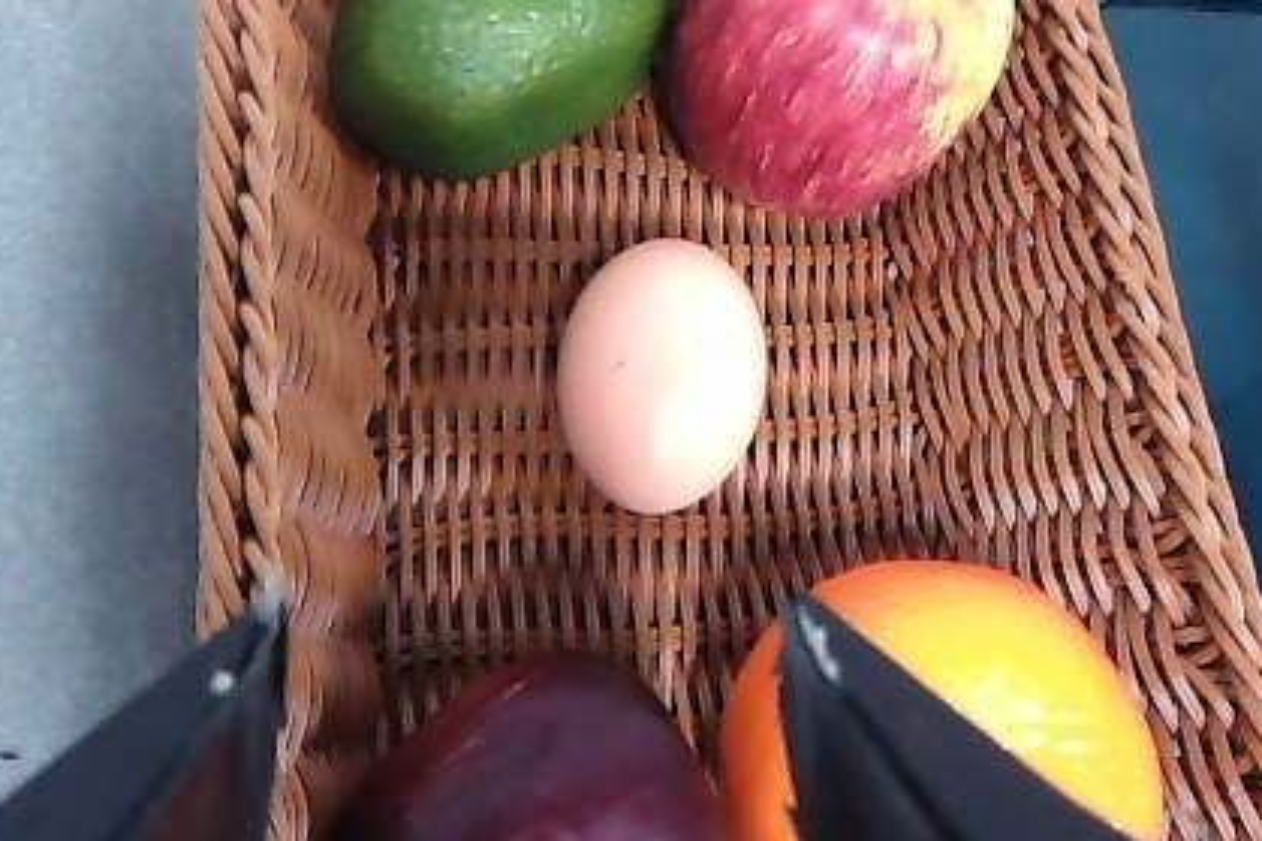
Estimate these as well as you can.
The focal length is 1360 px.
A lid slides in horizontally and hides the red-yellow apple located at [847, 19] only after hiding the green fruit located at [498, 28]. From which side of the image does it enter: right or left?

left

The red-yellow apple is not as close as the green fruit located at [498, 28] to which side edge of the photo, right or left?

left

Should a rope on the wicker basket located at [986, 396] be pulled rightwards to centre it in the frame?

no

